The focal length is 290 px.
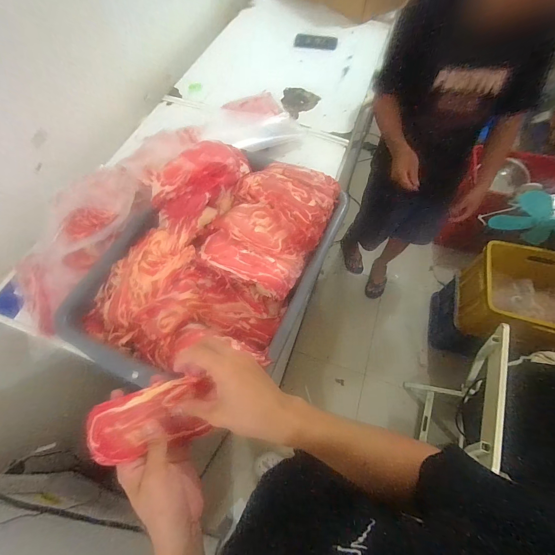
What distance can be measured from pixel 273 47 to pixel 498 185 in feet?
4.81

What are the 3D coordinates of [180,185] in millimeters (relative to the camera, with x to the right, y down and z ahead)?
(-171, -163, 512)

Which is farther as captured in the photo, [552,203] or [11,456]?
[552,203]

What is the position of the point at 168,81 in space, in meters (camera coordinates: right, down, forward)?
(-0.408, -0.733, 1.089)

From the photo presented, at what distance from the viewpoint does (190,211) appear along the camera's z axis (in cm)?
52.2

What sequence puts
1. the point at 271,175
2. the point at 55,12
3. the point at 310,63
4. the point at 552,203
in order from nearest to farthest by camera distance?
the point at 271,175
the point at 55,12
the point at 310,63
the point at 552,203

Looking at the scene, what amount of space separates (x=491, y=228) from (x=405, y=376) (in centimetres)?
86.5

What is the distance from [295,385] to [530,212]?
137.5 cm

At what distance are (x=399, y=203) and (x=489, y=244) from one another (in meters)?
0.45

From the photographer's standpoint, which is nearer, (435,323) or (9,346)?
(9,346)

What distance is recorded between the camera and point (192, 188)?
0.52 metres

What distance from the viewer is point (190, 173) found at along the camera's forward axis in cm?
51.6

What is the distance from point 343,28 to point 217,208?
1.09 meters

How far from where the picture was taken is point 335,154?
34.73 inches

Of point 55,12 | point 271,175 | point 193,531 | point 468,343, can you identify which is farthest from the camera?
point 468,343

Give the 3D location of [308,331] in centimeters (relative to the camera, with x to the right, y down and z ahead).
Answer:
(17.8, 30.3, 164.6)

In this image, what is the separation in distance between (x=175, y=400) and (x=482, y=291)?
1.32 meters

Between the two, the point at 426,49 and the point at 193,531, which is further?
the point at 426,49

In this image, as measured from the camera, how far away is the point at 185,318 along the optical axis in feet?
1.71

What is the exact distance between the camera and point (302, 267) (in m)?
0.54

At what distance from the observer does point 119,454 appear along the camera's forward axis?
321 mm

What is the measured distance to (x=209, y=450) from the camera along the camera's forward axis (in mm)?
1376

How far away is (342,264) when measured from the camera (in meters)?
1.80
